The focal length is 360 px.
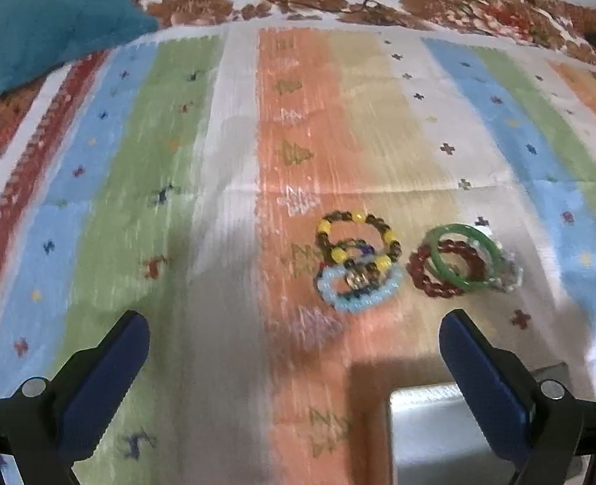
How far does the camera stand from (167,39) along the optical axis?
55.7cm

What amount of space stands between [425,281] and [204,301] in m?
0.19

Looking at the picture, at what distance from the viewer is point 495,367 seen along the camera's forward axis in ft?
0.25

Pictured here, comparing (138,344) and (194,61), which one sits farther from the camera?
(194,61)

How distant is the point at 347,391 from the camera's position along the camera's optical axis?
248mm

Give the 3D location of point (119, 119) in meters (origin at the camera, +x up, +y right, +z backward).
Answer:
(0.167, -0.249, -0.430)

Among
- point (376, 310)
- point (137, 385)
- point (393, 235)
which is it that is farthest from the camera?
point (393, 235)

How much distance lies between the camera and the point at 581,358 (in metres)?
0.24

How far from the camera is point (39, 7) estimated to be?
445 mm

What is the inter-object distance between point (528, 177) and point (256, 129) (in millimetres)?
349

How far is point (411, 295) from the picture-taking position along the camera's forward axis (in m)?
0.30

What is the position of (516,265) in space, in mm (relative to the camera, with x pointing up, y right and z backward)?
(-26, 219, -309)

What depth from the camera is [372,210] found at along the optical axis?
34.9cm

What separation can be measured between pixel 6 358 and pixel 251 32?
0.62m

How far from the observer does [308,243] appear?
32.4 cm

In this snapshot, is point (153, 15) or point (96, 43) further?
point (153, 15)

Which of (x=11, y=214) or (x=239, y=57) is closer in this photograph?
(x=11, y=214)

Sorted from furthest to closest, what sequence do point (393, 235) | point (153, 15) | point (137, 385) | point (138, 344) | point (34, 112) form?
point (153, 15), point (34, 112), point (393, 235), point (137, 385), point (138, 344)

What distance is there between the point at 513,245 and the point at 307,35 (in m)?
0.48

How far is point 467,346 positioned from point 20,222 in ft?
1.46

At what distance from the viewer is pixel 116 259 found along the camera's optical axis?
0.31m

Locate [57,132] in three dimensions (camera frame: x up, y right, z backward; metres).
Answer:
(0.155, -0.355, -0.419)

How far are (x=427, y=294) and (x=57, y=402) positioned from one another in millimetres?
289
